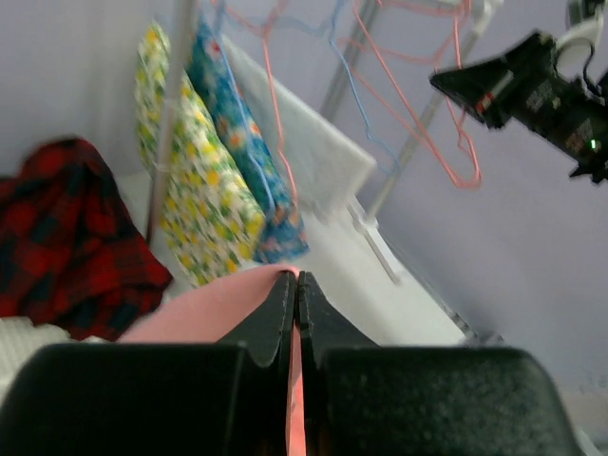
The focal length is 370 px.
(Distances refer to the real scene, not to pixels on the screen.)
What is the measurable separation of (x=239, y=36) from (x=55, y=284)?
1.849 ft

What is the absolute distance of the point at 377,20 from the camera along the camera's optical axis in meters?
0.904

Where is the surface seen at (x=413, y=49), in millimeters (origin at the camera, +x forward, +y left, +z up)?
(861, -250, 414)

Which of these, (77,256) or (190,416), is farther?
(77,256)

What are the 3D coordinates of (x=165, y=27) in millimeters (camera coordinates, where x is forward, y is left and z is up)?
(649, 246, 353)

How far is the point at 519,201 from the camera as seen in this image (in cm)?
78.0

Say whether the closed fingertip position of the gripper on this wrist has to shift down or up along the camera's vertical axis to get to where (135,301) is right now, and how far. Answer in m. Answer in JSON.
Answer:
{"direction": "down", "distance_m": 0.093}

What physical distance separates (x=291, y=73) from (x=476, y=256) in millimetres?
626

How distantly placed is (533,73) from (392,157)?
0.612 metres

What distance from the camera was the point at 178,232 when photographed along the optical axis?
1.963ft

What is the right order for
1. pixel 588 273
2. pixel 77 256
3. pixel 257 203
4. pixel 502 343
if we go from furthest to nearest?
pixel 502 343 > pixel 588 273 > pixel 77 256 > pixel 257 203

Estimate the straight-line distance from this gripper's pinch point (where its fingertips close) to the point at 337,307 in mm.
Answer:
656

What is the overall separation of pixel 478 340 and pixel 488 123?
630mm

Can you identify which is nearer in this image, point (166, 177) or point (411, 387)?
point (411, 387)

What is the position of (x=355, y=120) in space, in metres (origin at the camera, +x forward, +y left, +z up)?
(1.060, -0.142, 0.309)

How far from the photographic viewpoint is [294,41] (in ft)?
2.751

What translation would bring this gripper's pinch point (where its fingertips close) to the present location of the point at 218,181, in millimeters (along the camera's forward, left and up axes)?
(313, 107, 77)

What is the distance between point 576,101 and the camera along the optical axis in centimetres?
35.9

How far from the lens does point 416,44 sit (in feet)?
2.792

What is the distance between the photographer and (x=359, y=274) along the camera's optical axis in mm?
866

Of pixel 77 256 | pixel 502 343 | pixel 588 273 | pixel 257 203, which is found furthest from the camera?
pixel 502 343

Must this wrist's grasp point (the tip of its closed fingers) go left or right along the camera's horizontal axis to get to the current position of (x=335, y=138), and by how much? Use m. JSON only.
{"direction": "right", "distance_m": 0.045}

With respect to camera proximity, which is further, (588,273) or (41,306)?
(588,273)

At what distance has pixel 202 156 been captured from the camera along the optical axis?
1.548ft

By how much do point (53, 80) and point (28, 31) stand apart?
0.079 meters

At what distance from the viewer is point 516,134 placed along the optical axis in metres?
0.750

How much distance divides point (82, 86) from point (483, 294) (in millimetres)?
946
